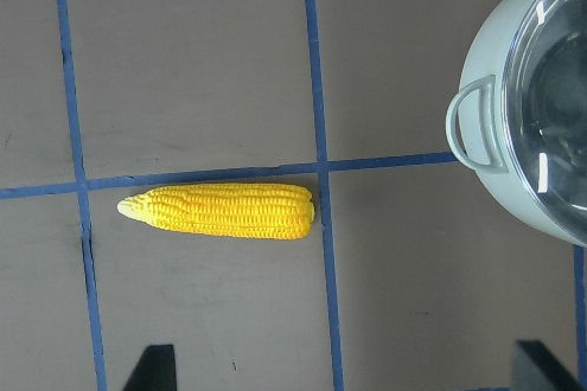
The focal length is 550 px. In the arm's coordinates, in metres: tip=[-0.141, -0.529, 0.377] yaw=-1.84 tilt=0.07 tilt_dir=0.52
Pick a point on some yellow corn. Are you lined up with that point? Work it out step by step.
Yellow corn: at (238, 210)
Where the gripper would land: (328, 195)
Gap right in the picture ≈ -0.081 m
Gap up in the picture ≈ -0.007 m
Picture right, in the arm's axes = (cos(yaw), sin(yaw)) = (cos(-1.84), sin(-1.84)) = (-0.266, -0.964)
Picture up, in the arm's axes = (-sin(yaw), cos(yaw)) = (0.964, -0.266)
Move = gap right × picture right + gap up × picture up = -0.081 × (-0.266, -0.964) + (-0.007) × (0.964, -0.266) = (0.015, 0.080) m
Target = tip + move = (-0.141, -0.529) + (0.015, 0.080) = (-0.126, -0.449) m
Length of the move = √(0.015² + 0.080²) = 0.081 m
Lined up (within 0.02 m)? 0.081 ≥ 0.02, so no
